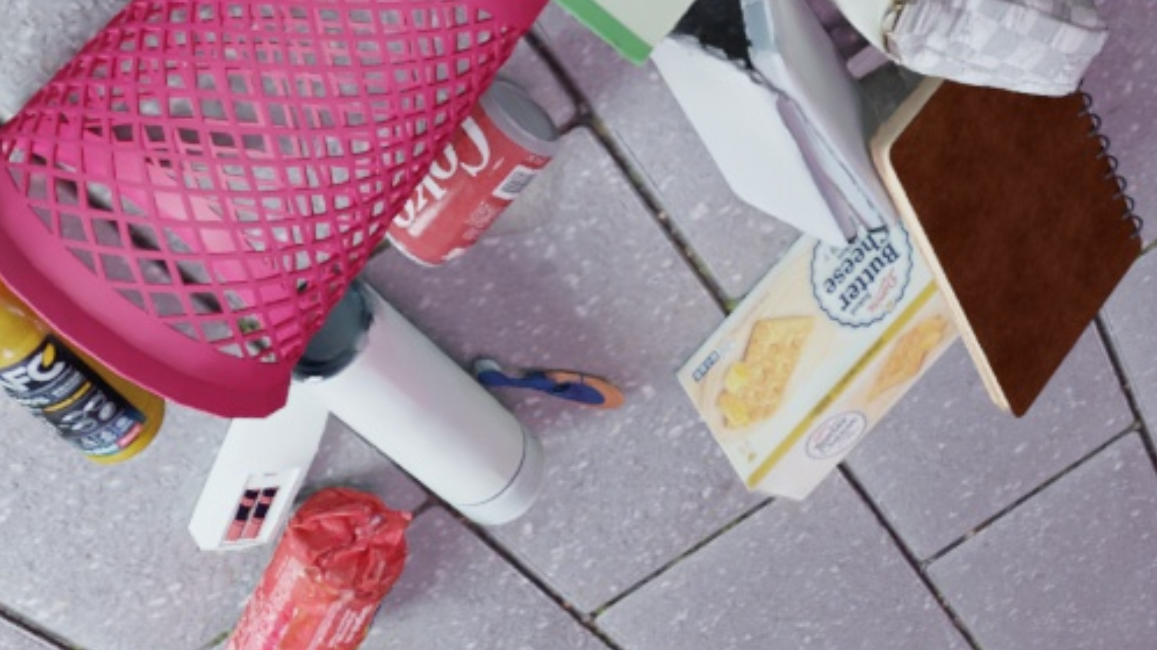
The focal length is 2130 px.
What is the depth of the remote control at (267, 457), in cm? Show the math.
Edges: (297, 383), (222, 551)
Real span across the line of sight: about 10.7 cm
Apparent span = sqrt((297 - 222)^2 + (551 - 383)^2) = 184 px
Depth = focal length * real span / apparent span = 2130 * 10.7 / 184 = 123.9 cm
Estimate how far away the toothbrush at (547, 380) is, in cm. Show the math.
Edges: (469, 370), (624, 396)
Real span across the line of sight: about 9.8 cm
Apparent span = sqrt((624 - 469)^2 + (396 - 370)^2) = 157 px
Depth = focal length * real span / apparent span = 2130 * 9.8 / 157 = 133.0 cm
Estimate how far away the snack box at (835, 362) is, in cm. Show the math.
Edges: (914, 249), (724, 455)
Real span across the line of sight: about 17.8 cm
Apparent span = sqrt((914 - 724)^2 + (455 - 249)^2) = 280 px
Depth = focal length * real span / apparent span = 2130 * 17.8 / 280 = 135.4 cm
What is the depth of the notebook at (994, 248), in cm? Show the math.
Edges: (922, 82), (1063, 361)
Real span across the line of sight: about 18.8 cm
Apparent span = sqrt((1063 - 922)^2 + (361 - 82)^2) = 313 px
Depth = focal length * real span / apparent span = 2130 * 18.8 / 313 = 127.9 cm
